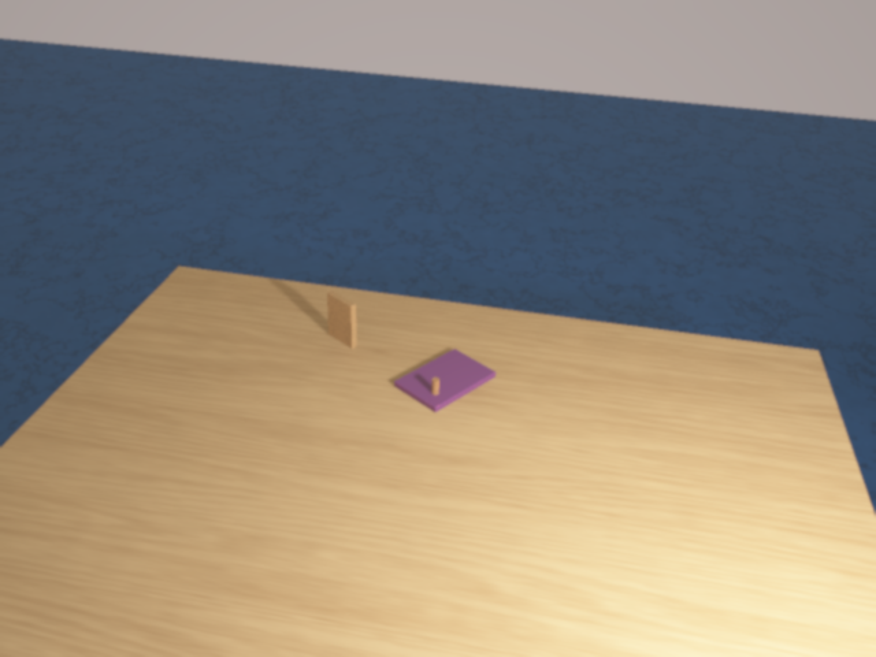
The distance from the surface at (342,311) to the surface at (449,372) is 0.18 meters.
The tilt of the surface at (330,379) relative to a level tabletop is 0 deg.
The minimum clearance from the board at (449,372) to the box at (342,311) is 0.11 meters.
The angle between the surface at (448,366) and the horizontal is 0 deg.
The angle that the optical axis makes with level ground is 32 deg.
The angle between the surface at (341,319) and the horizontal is 90 deg.
